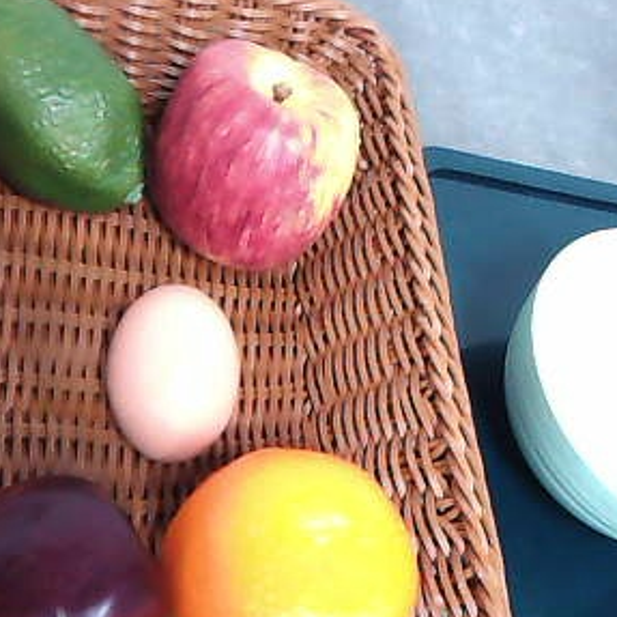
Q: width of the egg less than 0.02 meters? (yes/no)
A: No
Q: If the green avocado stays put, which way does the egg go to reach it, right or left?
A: Left
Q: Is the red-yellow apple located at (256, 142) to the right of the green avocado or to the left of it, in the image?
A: Right
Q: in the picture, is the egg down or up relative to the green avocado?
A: Down
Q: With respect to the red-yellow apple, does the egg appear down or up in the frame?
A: Down
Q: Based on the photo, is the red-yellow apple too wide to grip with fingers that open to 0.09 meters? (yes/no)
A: No
